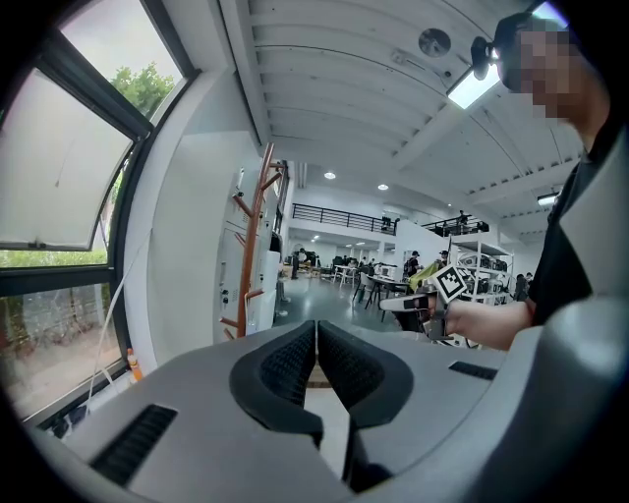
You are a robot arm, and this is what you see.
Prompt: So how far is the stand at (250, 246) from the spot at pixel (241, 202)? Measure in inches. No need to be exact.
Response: 6 in

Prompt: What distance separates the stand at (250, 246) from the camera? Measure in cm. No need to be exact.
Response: 50 cm

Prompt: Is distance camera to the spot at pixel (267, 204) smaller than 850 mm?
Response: No

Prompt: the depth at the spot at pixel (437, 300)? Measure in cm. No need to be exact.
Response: 25 cm

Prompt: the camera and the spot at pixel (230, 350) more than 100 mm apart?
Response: No

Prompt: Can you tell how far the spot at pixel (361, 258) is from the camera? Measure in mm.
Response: 5088 mm

